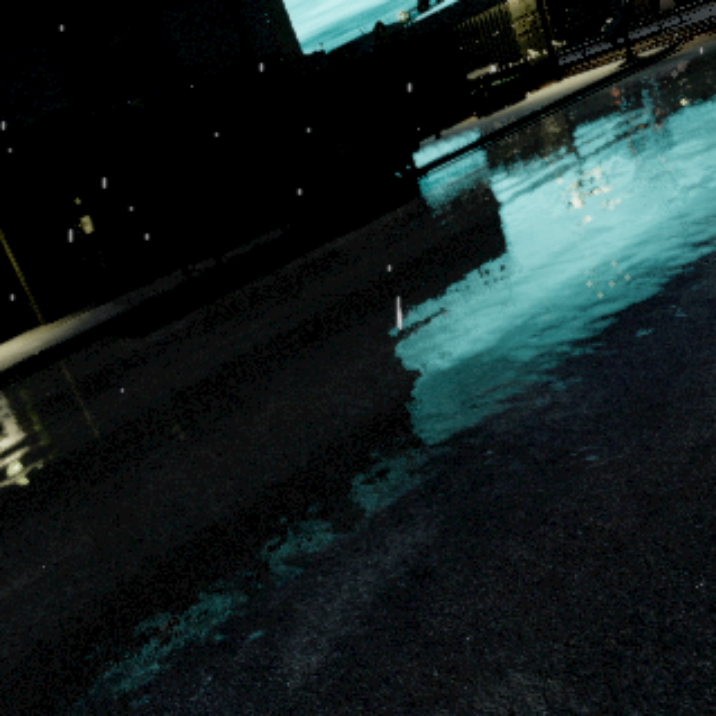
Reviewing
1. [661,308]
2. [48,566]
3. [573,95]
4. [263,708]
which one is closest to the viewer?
[263,708]

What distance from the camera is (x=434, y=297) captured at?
961 centimetres

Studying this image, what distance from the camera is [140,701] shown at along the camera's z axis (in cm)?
391

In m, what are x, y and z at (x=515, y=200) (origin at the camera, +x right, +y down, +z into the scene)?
(2.71, -2.83, 13.72)

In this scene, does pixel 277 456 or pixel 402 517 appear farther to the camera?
pixel 277 456

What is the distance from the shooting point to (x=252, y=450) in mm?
6787

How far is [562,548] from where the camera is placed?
418 cm

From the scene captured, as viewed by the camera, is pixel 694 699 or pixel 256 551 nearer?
pixel 694 699

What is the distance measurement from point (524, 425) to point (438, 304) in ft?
12.5

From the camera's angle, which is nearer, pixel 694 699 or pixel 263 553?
pixel 694 699

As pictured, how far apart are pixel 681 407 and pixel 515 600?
81.7 inches

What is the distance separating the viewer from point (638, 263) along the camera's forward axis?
824 cm

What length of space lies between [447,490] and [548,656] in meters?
1.68

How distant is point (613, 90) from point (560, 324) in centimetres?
2044

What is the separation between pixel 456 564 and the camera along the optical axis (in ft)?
14.1

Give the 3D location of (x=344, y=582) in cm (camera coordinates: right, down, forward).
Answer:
(-11, 137, 443)

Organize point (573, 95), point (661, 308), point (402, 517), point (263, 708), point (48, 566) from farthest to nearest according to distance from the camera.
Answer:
1. point (573, 95)
2. point (661, 308)
3. point (48, 566)
4. point (402, 517)
5. point (263, 708)

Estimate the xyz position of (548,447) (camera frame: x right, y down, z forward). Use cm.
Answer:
(125, 62, 523)

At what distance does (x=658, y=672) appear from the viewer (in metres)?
3.26

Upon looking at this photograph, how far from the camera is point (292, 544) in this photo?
5.00 meters

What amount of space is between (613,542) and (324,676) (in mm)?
1695

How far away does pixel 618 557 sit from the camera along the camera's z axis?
3992 mm

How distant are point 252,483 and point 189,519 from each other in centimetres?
62
